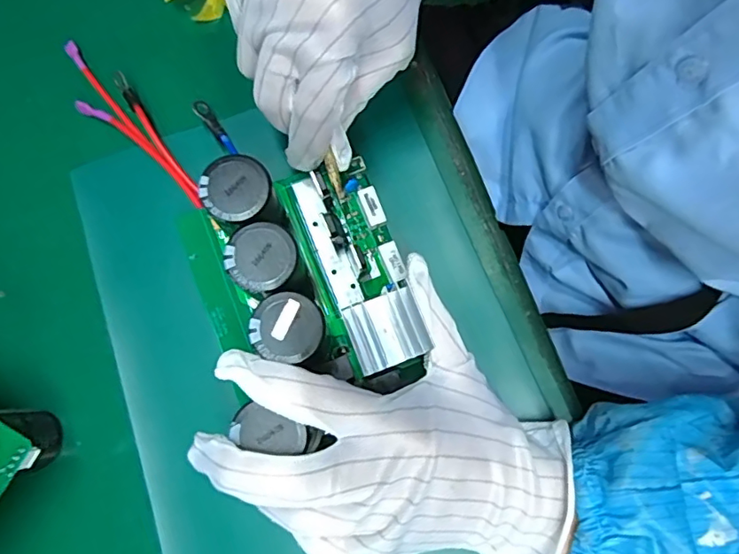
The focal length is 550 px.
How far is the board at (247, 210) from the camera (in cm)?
27.7
